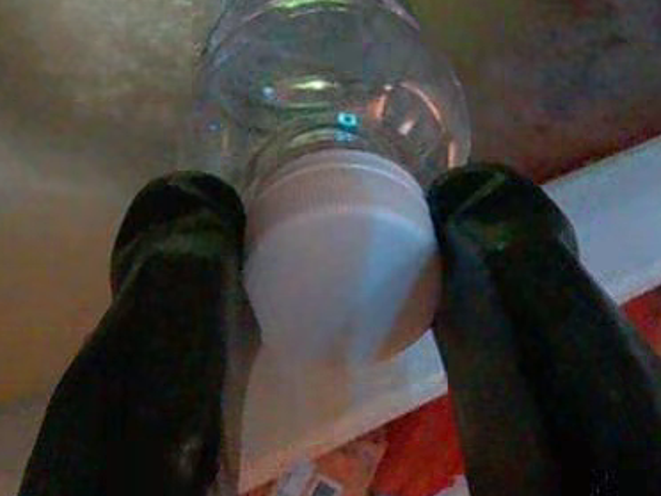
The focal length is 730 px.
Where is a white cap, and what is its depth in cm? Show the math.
Position in the image: (342, 255)
Edges: (342, 150), (342, 363)
Apparent size = 363 - 150 = 213 px
Actual size: about 2.7 cm
Distance from the camera = focal length * actual size / apparent size = 730 * 2.7 / 213 = 9.3 cm
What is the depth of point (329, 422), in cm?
14.4
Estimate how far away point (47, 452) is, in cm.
6.3
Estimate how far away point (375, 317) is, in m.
0.09
